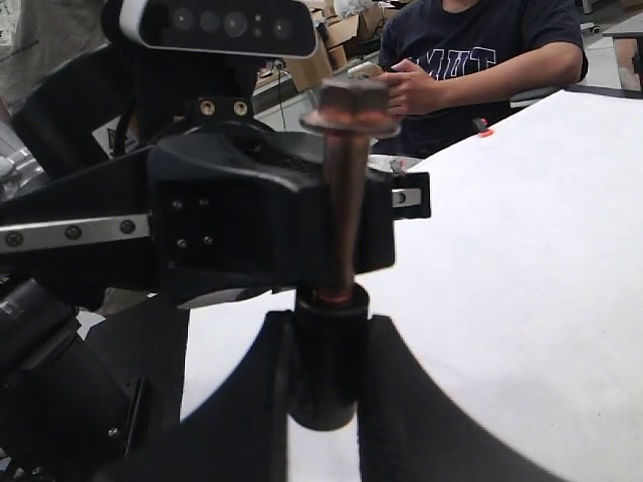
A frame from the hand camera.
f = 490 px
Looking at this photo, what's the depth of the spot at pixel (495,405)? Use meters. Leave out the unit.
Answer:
0.311
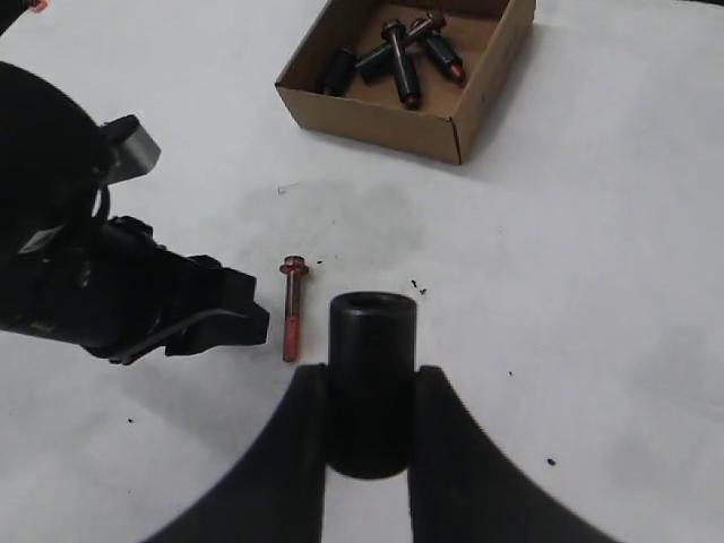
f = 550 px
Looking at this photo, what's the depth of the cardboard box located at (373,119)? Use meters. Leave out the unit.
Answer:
0.412
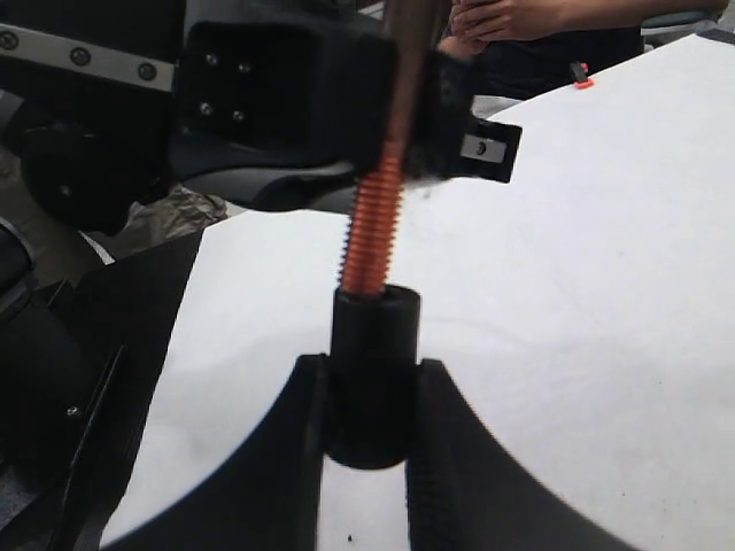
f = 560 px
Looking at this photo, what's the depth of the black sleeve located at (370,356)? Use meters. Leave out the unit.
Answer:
0.104
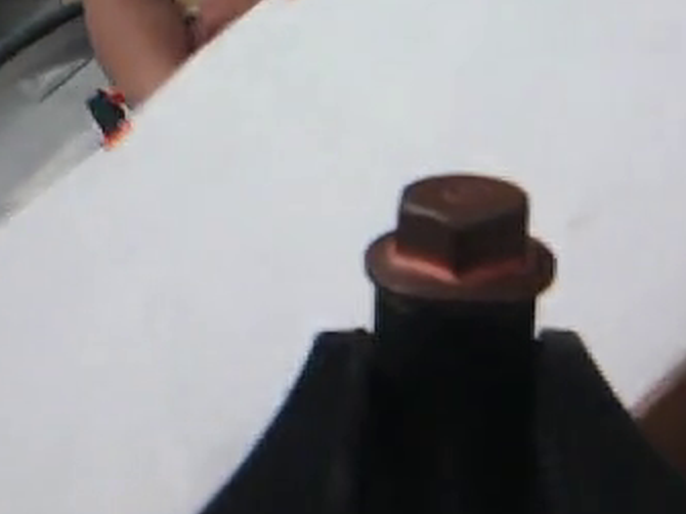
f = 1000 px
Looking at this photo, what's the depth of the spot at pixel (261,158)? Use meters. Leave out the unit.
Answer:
0.484
